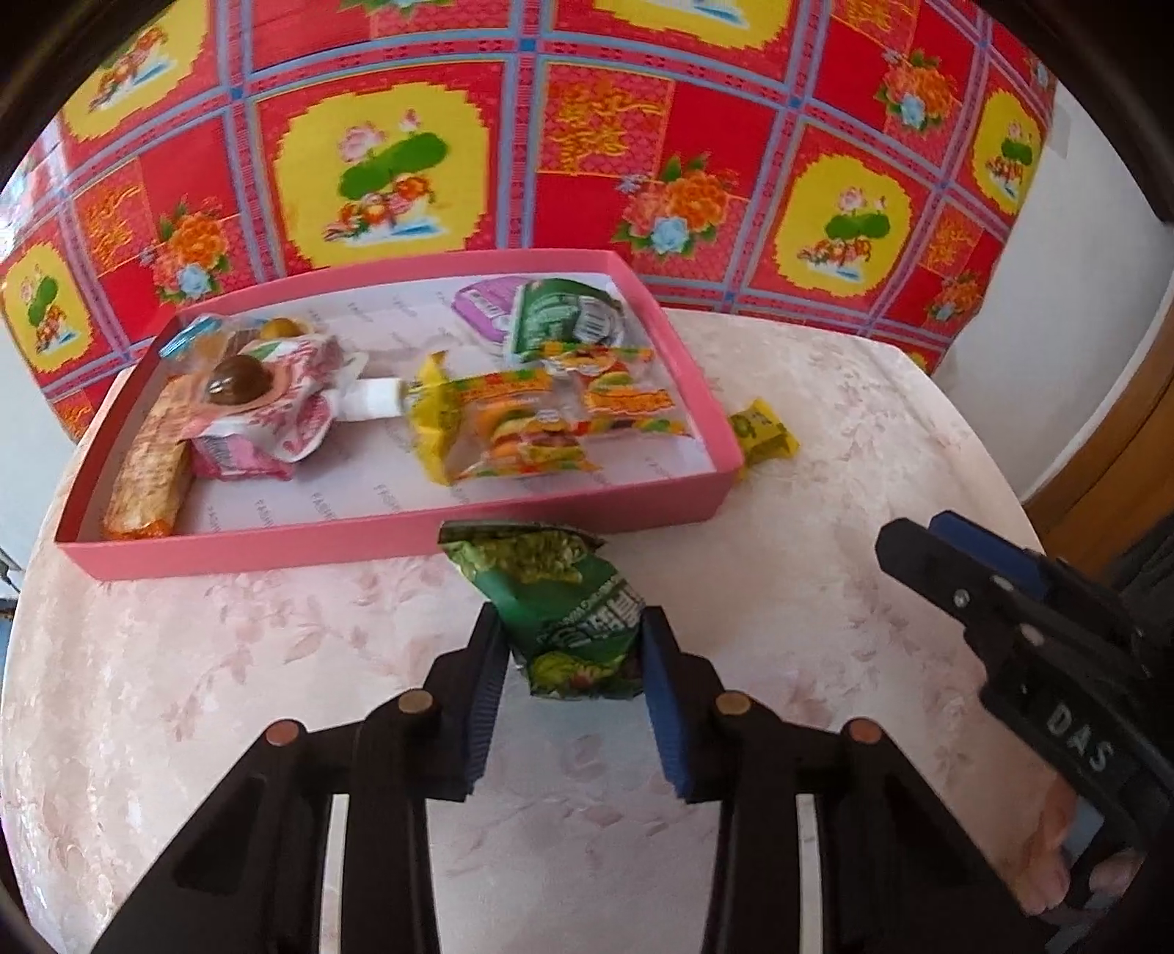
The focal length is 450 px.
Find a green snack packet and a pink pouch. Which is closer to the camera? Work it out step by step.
Green snack packet: pixel (566, 602), depth ~ 10.8 cm
Pink pouch: pixel (242, 458), depth ~ 14.0 cm
Comparison: 10.8 < 14.0
Closer: green snack packet
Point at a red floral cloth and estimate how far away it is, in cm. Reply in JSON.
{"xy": [588, 133], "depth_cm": 17.3}
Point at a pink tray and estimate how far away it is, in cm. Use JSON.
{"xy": [382, 540], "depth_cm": 13.1}
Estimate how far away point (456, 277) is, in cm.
22.9
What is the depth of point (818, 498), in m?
0.18
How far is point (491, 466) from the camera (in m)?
0.15
